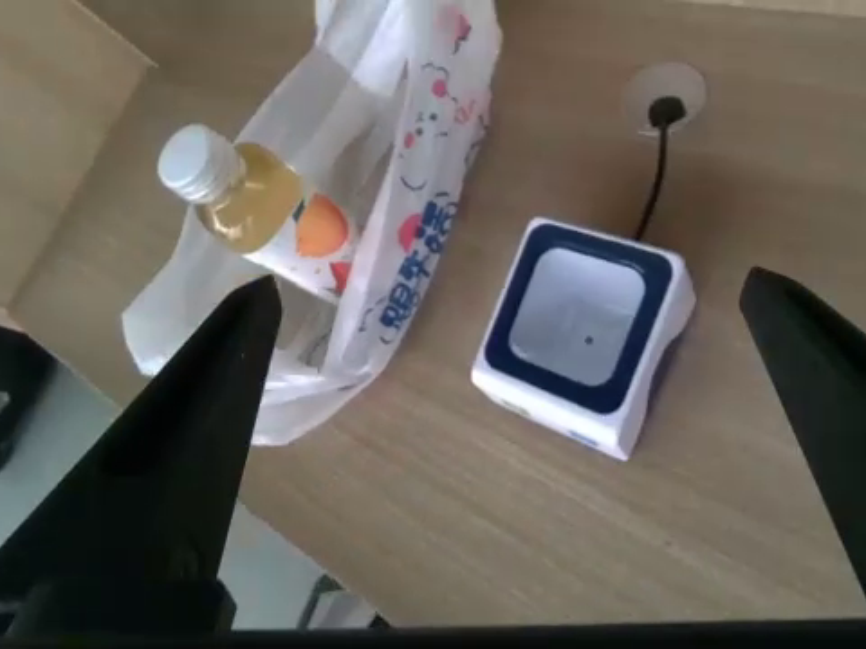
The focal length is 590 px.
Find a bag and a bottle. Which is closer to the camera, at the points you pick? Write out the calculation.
Bag: pixel (372, 119), depth: about 47.6 cm
Bottle: pixel (278, 226), depth: about 35.1 cm
Depths: 35.1 < 47.6
Closer: bottle
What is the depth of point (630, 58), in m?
0.408
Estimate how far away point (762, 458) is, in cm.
30.4
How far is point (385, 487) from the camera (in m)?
0.405
